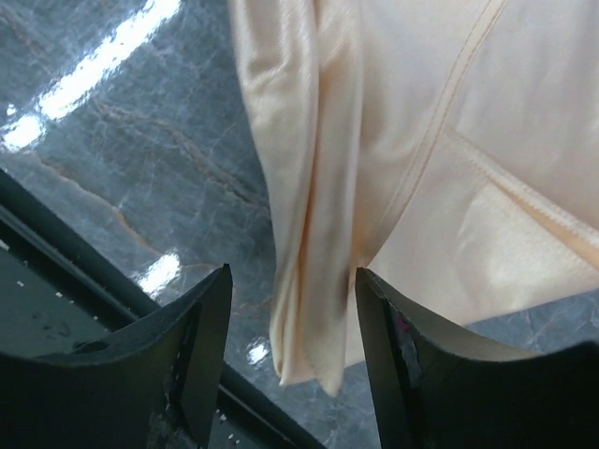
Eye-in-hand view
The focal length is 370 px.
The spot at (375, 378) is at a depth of 111mm.
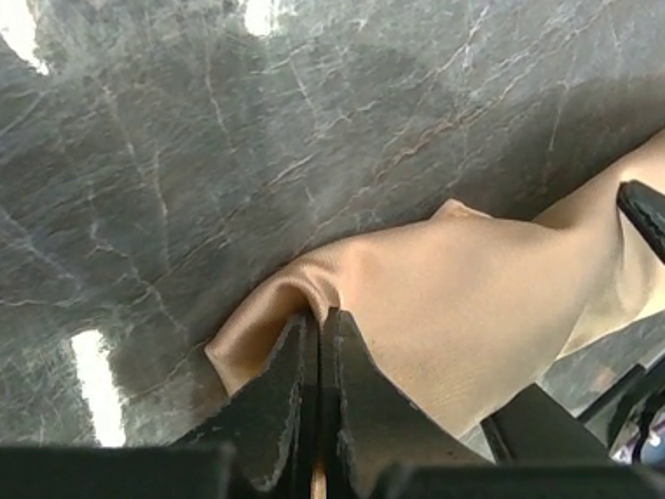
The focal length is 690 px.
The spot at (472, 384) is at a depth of 177mm.
